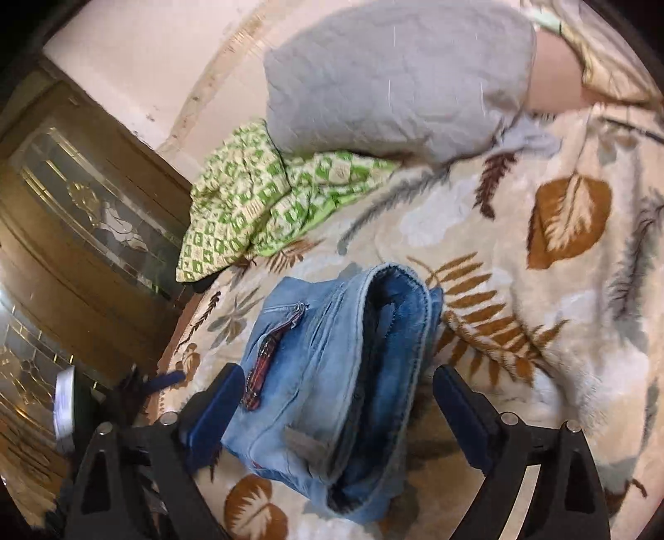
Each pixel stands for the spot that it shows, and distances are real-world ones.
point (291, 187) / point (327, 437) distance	50.6cm
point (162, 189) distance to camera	95.5cm
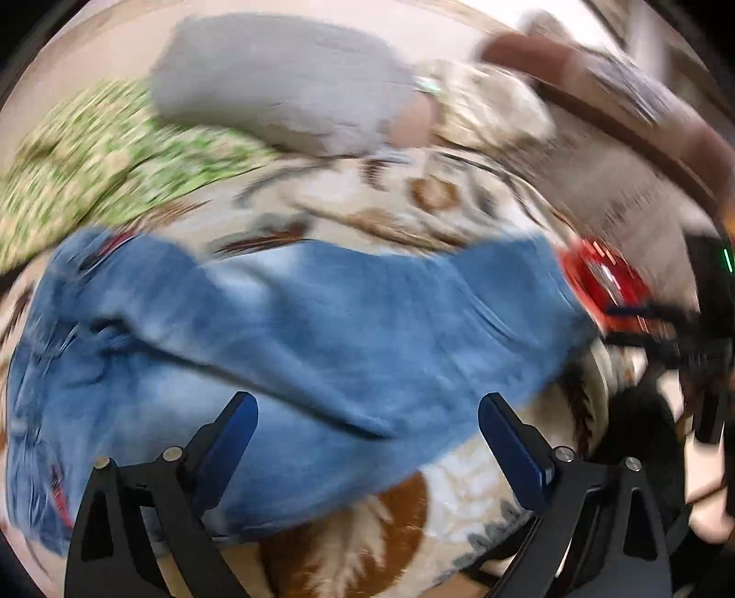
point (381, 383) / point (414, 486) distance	8.0cm
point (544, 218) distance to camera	48.2cm
